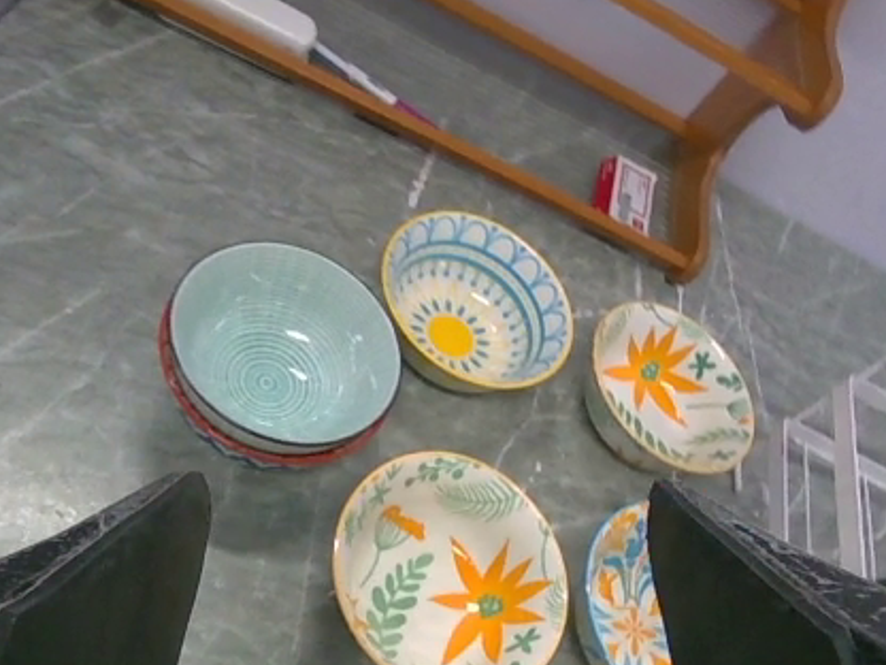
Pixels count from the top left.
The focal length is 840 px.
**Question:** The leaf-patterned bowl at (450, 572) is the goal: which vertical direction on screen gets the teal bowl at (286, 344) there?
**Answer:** down

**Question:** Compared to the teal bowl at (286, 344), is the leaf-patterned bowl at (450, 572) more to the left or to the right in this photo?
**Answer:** right

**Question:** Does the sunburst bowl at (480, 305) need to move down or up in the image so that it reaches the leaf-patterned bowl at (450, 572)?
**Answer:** down

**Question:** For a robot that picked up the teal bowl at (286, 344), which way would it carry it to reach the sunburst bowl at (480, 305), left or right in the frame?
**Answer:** right

